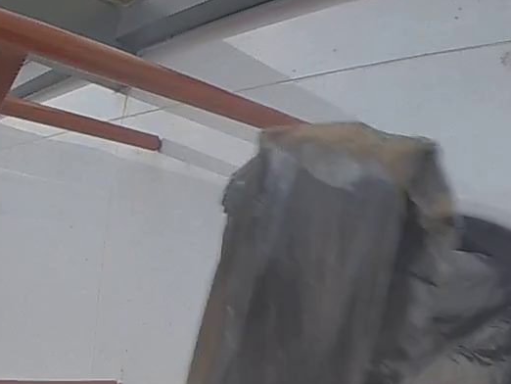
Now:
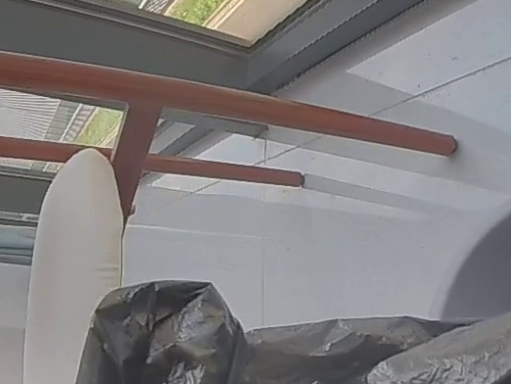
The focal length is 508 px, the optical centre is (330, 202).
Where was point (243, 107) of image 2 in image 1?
[109, 64]
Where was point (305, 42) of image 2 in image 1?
[186, 3]
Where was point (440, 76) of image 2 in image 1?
[317, 65]
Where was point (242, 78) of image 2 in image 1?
[112, 29]
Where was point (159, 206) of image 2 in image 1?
[6, 147]
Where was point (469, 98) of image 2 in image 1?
[342, 92]
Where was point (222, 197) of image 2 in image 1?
[74, 147]
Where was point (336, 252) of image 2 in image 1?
[184, 223]
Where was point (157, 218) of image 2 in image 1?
[3, 160]
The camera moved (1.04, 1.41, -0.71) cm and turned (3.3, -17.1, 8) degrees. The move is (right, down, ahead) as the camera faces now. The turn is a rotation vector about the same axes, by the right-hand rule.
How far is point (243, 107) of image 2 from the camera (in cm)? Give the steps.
Same point in image 1: (109, 64)
Lens distortion: too large to triangulate
Depth by eye ≈ 45.4 cm
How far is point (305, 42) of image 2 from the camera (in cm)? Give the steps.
Same point in image 1: (186, 3)
Lens distortion: too large to triangulate
Depth by eye ≈ 85.5 cm
